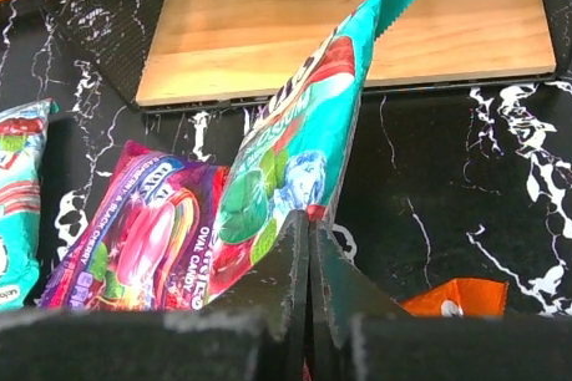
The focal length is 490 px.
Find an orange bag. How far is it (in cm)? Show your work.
Position in the image: (459, 300)
Endpoints: (409, 297), (506, 297)
Size in the image = 506 - 409 = 97 px
Real size ≈ 4.5 cm
Depth = focal length * real size / size in the image = 490 * 4.5 / 97 = 22.7 cm
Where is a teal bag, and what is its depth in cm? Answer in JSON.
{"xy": [309, 116], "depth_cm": 16.2}
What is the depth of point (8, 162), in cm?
33.3
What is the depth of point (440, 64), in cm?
31.3
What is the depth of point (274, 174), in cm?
16.6
